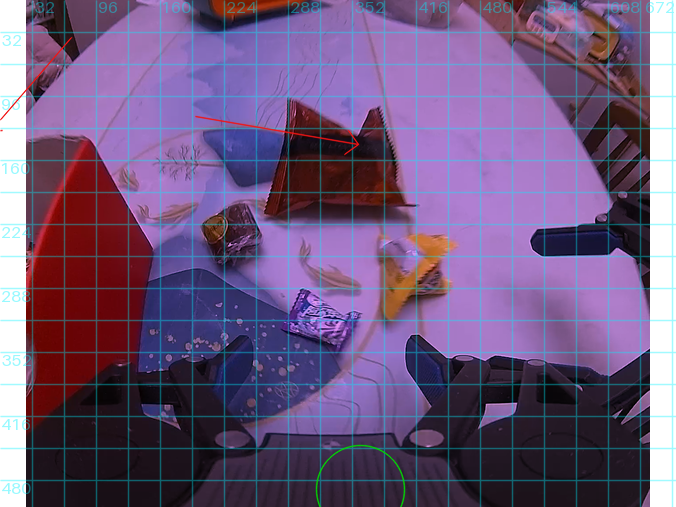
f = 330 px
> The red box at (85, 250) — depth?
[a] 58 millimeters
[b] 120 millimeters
[b] 120 millimeters
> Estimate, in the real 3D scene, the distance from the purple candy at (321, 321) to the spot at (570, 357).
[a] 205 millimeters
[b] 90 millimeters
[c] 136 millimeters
[a] 205 millimeters
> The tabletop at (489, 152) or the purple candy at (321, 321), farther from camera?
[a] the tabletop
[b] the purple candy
[a] the tabletop
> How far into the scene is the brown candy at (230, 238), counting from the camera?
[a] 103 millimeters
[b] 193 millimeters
[b] 193 millimeters
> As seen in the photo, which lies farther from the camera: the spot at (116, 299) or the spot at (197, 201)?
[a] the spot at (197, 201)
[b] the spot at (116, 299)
[a] the spot at (197, 201)
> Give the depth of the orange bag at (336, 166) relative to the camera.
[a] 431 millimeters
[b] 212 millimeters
[b] 212 millimeters
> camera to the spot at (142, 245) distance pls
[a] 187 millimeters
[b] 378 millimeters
[a] 187 millimeters
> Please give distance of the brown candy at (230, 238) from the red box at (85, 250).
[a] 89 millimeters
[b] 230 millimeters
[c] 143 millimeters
[a] 89 millimeters
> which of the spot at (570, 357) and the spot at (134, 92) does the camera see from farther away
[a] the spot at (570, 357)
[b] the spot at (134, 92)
[b] the spot at (134, 92)
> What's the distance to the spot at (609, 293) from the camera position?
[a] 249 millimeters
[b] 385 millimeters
[a] 249 millimeters
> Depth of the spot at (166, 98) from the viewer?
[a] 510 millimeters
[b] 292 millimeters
[b] 292 millimeters
